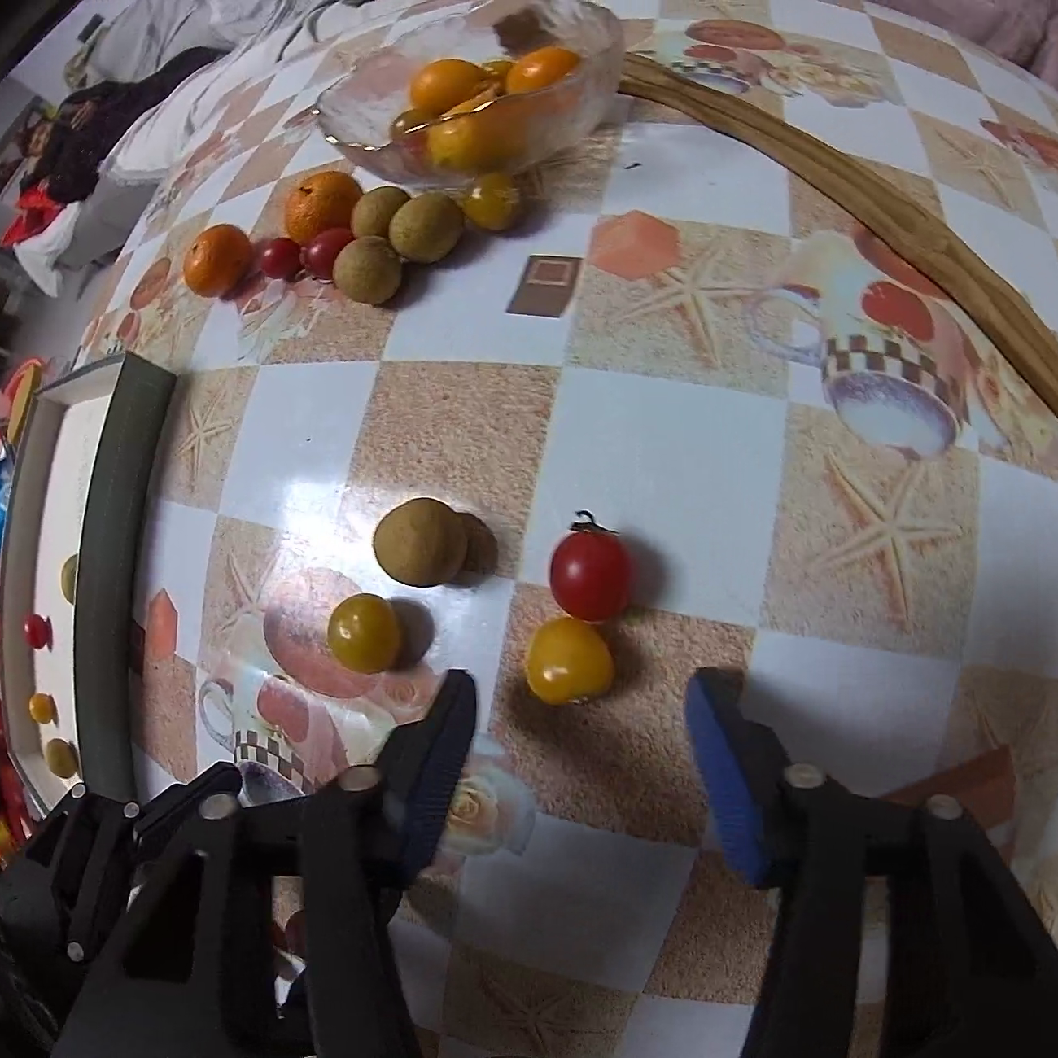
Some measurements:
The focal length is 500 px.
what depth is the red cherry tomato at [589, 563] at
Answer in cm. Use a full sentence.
Relative to the camera, the red cherry tomato at [589, 563] sits at a depth of 11.5 cm.
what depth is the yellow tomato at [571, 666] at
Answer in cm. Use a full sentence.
Relative to the camera, the yellow tomato at [571, 666] sits at a depth of 11.6 cm.
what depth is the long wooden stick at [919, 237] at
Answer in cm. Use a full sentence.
Relative to the camera, the long wooden stick at [919, 237] sits at a depth of 11.4 cm.
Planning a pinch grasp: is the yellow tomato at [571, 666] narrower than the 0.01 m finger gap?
no
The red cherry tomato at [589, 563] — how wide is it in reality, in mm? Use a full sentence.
A grasp on the red cherry tomato at [589, 563] requires a jaw opening of about 20 mm.
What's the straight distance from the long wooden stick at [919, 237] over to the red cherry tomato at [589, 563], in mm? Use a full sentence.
The actual distance between the long wooden stick at [919, 237] and the red cherry tomato at [589, 563] is close to 157 mm.
